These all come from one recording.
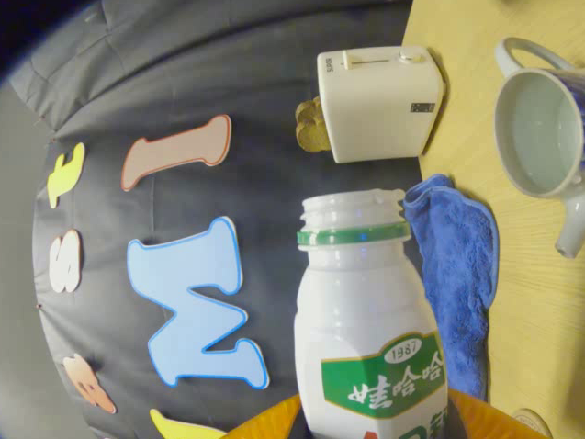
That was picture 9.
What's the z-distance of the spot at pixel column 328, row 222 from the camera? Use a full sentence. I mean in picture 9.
The camera sees the spot at pixel column 328, row 222 at a depth of 95 mm.
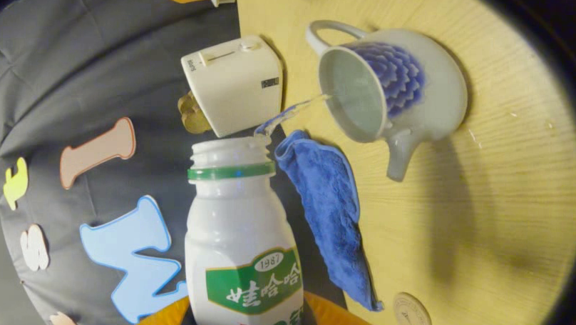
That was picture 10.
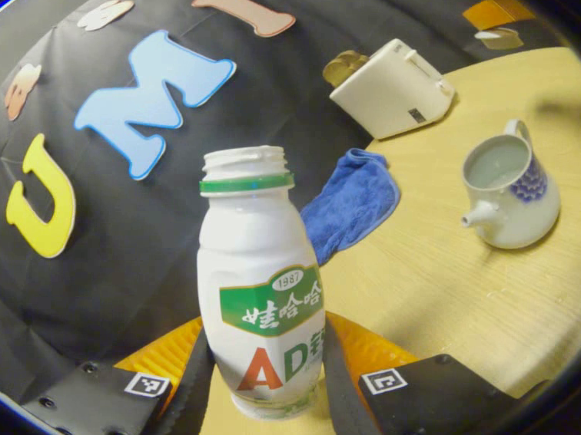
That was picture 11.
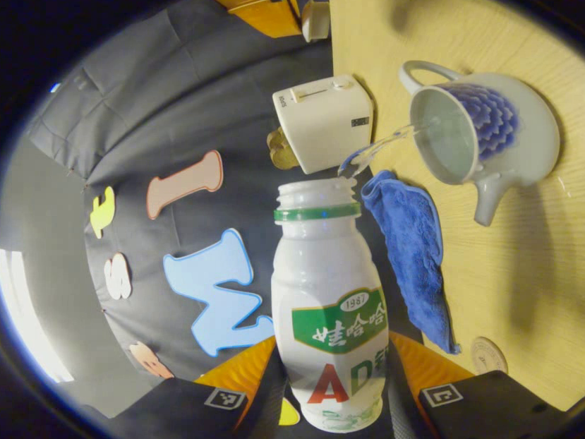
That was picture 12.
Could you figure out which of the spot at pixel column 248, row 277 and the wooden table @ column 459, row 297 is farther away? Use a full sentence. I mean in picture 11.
Between the wooden table @ column 459, row 297 and the spot at pixel column 248, row 277, the one that lies farther from the camera is the wooden table @ column 459, row 297.
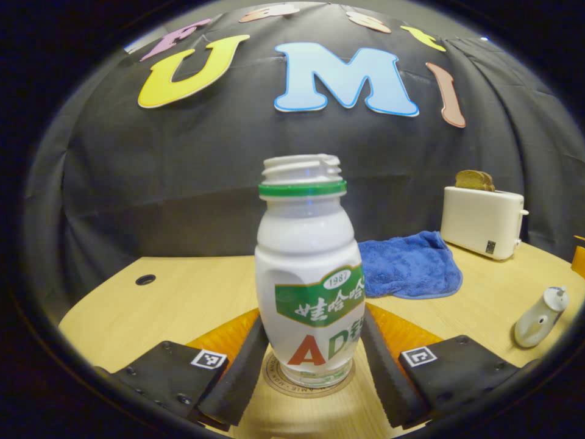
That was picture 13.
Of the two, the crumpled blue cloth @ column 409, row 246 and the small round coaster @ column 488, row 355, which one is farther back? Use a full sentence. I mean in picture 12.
Of the crumpled blue cloth @ column 409, row 246 and the small round coaster @ column 488, row 355, the more remote from the camera is the crumpled blue cloth.
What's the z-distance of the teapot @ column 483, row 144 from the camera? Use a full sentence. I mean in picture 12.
The depth of the teapot @ column 483, row 144 is 62 mm.
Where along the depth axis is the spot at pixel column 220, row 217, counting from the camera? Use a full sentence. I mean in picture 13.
The distance between the lens and the spot at pixel column 220, row 217 is 450 mm.
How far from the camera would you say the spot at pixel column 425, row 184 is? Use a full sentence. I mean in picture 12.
The image puts the spot at pixel column 425, row 184 at a depth of 280 mm.
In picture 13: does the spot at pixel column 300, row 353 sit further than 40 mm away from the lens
yep
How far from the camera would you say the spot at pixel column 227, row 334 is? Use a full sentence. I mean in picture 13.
The camera's distance to the spot at pixel column 227, row 334 comes out to 91 mm.
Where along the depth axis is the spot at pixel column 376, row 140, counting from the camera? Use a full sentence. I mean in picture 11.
The distance between the lens and the spot at pixel column 376, row 140 is 568 mm.
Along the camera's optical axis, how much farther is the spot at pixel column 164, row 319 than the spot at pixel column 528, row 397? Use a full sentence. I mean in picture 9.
Depth-wise, the spot at pixel column 164, row 319 exceeds the spot at pixel column 528, row 397 by 435 mm.
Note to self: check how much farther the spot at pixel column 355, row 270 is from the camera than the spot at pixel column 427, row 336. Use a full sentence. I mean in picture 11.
Depth-wise, the spot at pixel column 355, row 270 exceeds the spot at pixel column 427, row 336 by 157 mm.
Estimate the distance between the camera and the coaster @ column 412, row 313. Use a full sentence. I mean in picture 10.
As far as I can tell, the coaster @ column 412, row 313 is 204 mm from the camera.
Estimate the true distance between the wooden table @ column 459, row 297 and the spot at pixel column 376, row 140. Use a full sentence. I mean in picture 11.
The real-world distance between the wooden table @ column 459, row 297 and the spot at pixel column 376, row 140 is approximately 510 mm.
